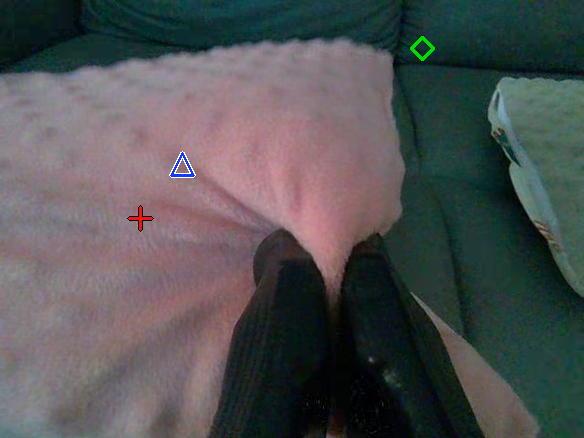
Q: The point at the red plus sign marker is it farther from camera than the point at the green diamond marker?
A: no
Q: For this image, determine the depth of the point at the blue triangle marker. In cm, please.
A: 10.4 cm
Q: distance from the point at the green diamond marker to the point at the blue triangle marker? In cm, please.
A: 57.2 cm
